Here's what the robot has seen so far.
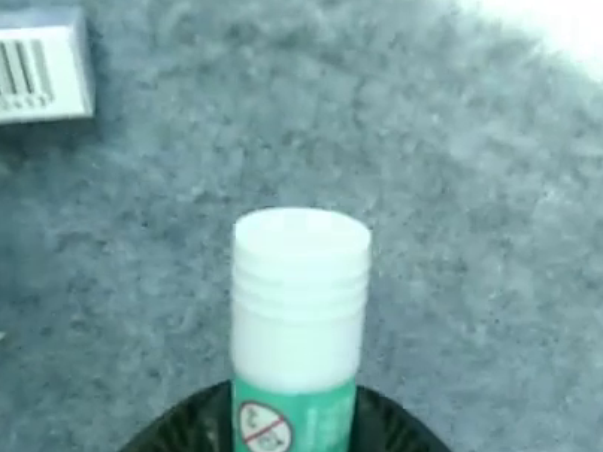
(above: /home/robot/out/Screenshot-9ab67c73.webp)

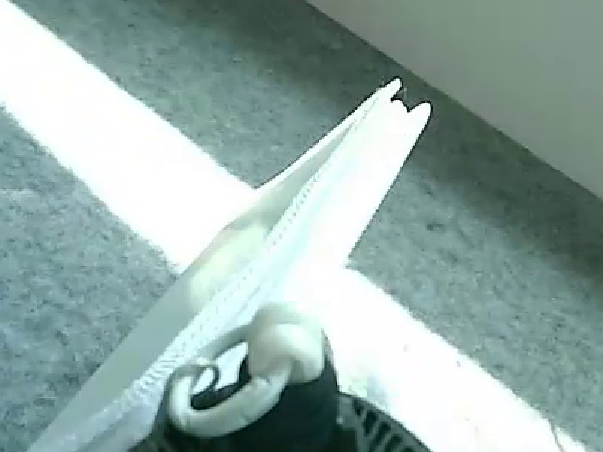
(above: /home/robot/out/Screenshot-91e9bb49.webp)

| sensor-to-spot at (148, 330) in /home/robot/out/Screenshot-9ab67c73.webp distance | 153 mm. |
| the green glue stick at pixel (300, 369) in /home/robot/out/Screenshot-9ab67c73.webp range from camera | 106 mm. |
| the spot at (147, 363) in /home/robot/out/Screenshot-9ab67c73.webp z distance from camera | 156 mm. |
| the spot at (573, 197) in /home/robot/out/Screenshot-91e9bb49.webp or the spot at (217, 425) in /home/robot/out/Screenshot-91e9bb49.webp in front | The spot at (217, 425) in /home/robot/out/Screenshot-91e9bb49.webp. |
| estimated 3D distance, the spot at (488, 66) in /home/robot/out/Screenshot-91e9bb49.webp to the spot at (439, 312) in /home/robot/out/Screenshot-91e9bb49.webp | 216 mm. |
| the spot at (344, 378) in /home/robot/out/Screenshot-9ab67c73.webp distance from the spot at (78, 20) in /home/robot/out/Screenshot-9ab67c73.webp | 77 mm. |
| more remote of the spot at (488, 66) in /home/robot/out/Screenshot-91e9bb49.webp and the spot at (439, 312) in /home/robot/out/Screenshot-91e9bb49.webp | The spot at (488, 66) in /home/robot/out/Screenshot-91e9bb49.webp. |
